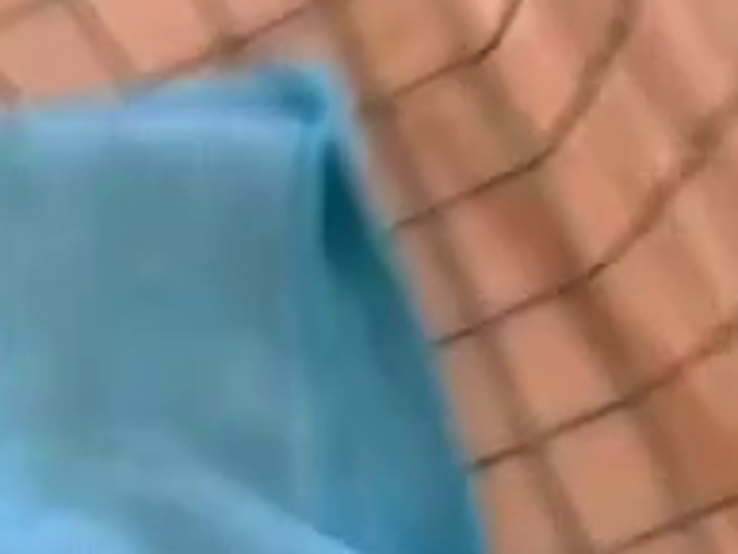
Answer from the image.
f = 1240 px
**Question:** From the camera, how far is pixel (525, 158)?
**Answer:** roughly 0.290 metres

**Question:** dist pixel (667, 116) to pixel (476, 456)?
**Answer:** roughly 0.089 metres

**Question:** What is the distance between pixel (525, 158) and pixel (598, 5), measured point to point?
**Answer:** roughly 0.040 metres

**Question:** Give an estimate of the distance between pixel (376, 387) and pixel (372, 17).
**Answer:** roughly 0.096 metres

